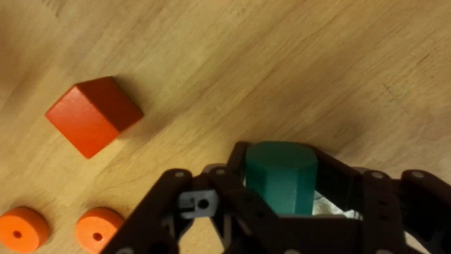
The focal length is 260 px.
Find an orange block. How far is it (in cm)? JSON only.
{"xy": [93, 116], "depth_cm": 13.2}
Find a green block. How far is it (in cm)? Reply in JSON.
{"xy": [282, 176], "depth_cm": 12.9}
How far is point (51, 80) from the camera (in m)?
0.164
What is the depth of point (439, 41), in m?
0.133
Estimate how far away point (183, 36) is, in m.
0.146
